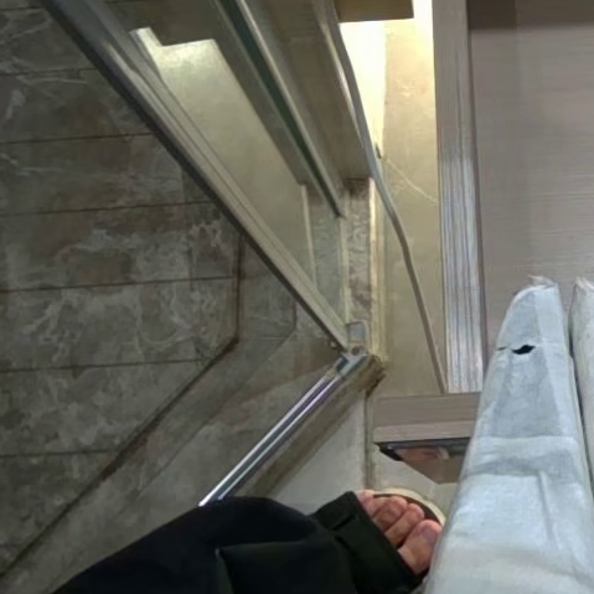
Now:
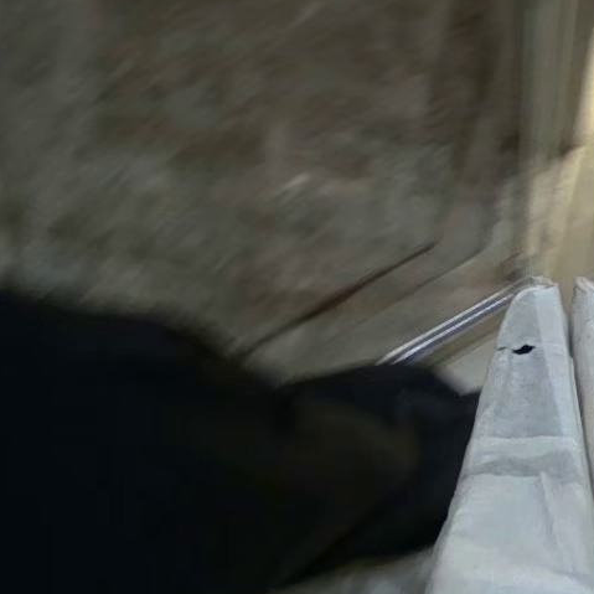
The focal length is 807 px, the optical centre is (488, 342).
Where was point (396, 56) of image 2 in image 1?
[132, 128]
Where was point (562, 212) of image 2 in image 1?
[372, 260]
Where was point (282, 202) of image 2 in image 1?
[37, 344]
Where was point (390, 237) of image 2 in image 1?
[179, 347]
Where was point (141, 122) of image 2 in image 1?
out of view
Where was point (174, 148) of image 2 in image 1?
out of view
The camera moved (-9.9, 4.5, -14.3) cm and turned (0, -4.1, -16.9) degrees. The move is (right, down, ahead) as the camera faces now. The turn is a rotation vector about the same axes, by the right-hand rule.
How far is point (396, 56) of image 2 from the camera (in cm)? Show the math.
In image 1: (132, 128)
Lens distortion: small
Corrected for the turn = (132, 128) rotated by (0, 4.1, 16.9) degrees = (273, 50)
Shift in x = 273 - 396 = -123 px
Pixels from centre = 273 - 488 = -215 px
Depth = (focal length * move right - pixels from centre * move ahead) / shift = (807 * (-9.9) - (-215) * (-14.3)) / (-123) = (-7989.3 - 3074.5) / (-123) = -11063.8 / (-123) = 89.9 cm
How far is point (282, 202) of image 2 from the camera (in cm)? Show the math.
In image 1: (37, 344)
Lens distortion: small
Corrected for the turn = (37, 344) rotated by (0, 4.1, 16.9) degrees = (127, 226)
Shift in x = 127 - 282 = -155 px
Pixels from centre = 127 - 488 = -361 px
Depth = (focal length * move right - pixels from centre * move ahead) / shift = (807 * (-9.9) - (-361) * (-14.3)) / (-155) = (-7989.3 - 5162.3) / (-155) = -13151.6 / (-155) = 84.8 cm
